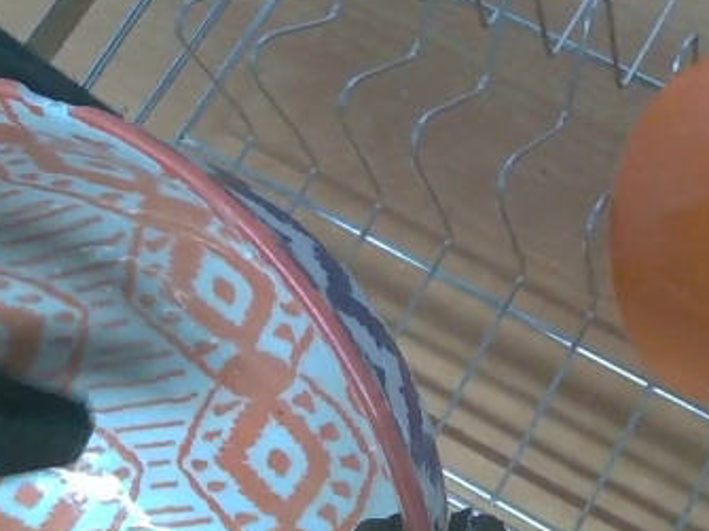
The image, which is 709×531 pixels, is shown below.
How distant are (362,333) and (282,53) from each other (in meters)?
0.307

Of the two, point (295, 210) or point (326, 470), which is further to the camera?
point (295, 210)

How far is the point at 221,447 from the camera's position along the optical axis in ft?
0.471

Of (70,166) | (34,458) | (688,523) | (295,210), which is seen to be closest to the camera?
(70,166)

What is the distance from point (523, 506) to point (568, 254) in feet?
0.332

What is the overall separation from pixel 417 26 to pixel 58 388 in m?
0.270

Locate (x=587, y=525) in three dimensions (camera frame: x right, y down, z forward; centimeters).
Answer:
(8.8, 9.8, 30.6)

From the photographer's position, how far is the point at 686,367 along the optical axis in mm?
242

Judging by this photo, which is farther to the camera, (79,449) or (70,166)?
(79,449)

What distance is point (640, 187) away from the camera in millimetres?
236

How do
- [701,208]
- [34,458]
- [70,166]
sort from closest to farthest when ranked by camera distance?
[70,166]
[34,458]
[701,208]

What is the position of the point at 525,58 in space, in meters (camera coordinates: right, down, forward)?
(0.076, -0.091, 0.361)

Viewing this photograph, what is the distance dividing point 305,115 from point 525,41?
102 millimetres

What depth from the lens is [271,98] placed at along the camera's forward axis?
0.372 meters

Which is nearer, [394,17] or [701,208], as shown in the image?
[701,208]

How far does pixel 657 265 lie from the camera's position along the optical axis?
22.8cm

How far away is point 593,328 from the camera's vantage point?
1.067ft

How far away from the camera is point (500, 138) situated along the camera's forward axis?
0.352 meters

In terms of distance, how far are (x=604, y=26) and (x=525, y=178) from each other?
80 millimetres

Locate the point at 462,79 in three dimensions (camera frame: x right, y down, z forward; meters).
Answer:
(0.048, -0.081, 0.362)

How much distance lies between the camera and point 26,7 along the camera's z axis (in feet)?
1.322

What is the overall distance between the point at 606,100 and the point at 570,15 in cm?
4.4

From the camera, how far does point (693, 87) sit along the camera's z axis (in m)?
0.242
